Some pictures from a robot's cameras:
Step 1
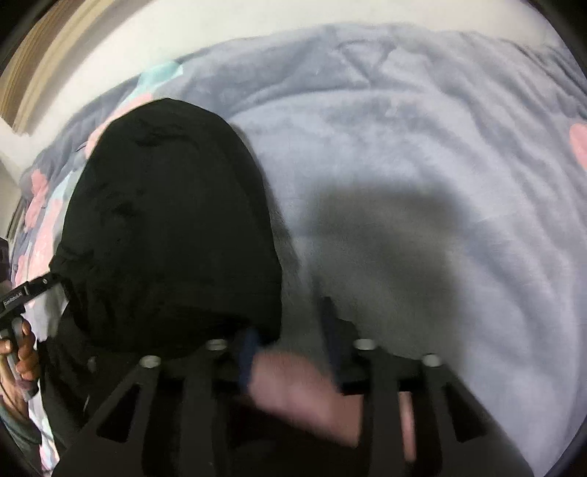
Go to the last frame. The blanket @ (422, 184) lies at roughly 131 mm from the camera.
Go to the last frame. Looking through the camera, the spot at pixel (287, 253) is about 144 mm away.
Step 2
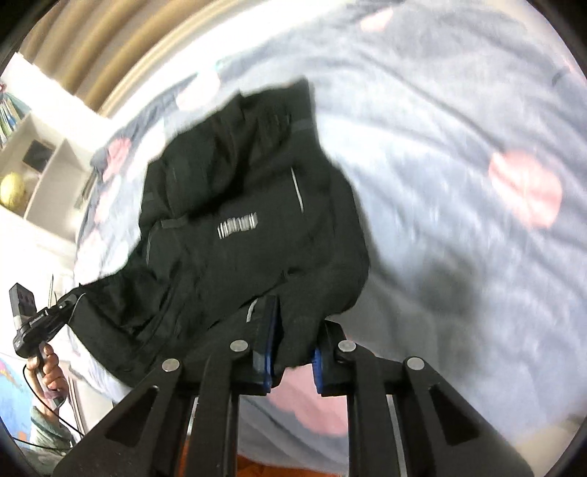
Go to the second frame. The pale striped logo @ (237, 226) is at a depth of 338 mm.
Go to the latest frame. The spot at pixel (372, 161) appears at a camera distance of 280 mm.
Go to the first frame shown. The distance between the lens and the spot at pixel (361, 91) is 161 mm.
